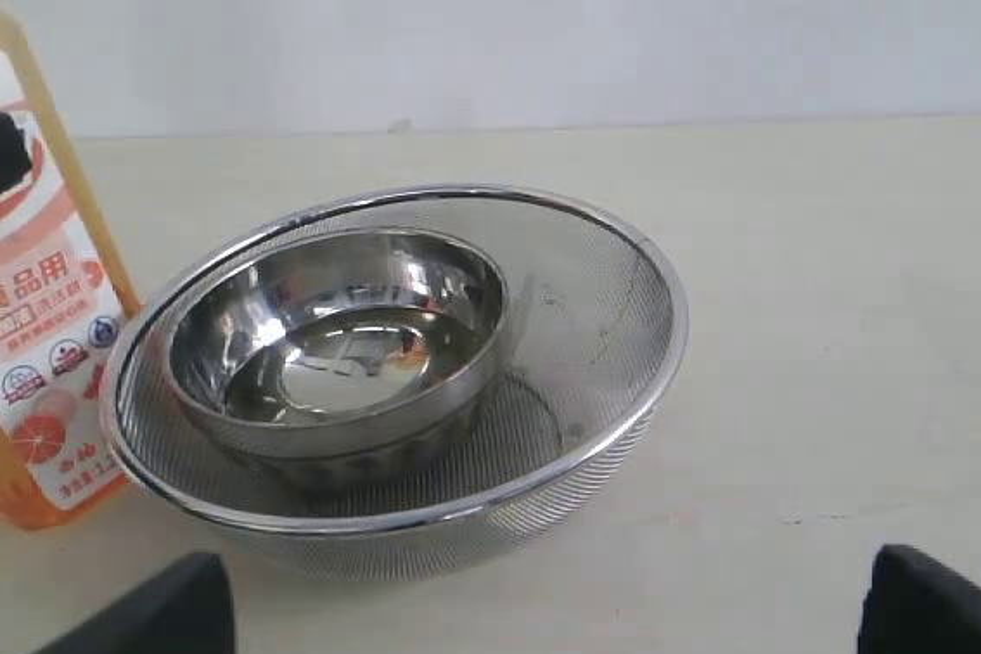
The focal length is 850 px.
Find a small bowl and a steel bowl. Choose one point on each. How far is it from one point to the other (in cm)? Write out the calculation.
Small bowl: at (336, 362), depth ≈ 37.1 cm
Steel bowl: at (597, 355), depth ≈ 38.7 cm
Gap in the image plane ≈ 11.5 cm
Depth gap = 38.7 - 37.1 = 1.6 cm
Distance = √(gap in the image plane² + depth gap²) = √(11.5² + 1.6²) = 11.6 cm
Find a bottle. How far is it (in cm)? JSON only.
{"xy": [66, 298], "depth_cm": 33.1}
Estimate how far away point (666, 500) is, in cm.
35.0
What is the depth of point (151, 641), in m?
0.096
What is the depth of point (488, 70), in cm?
65.1
